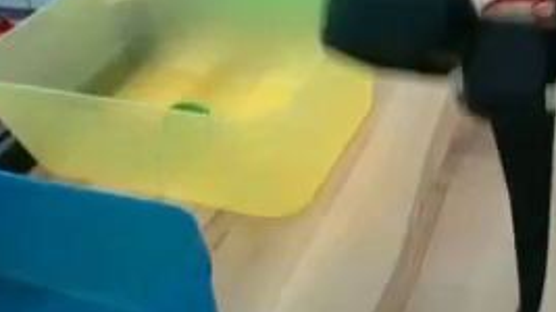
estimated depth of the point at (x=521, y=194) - 19.4 cm
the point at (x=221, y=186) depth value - 34.0 cm
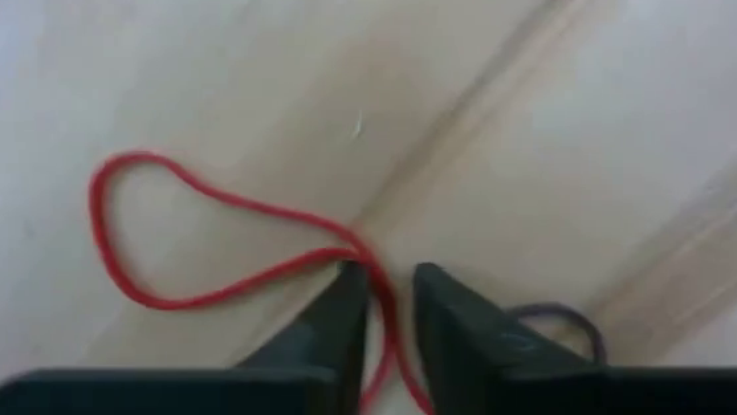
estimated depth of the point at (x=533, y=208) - 10.3 cm
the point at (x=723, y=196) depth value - 10.0 cm
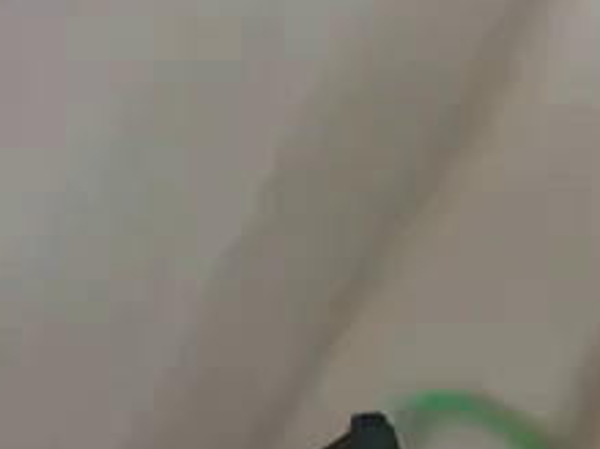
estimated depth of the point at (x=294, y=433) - 21.9 cm
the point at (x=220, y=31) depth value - 21.2 cm
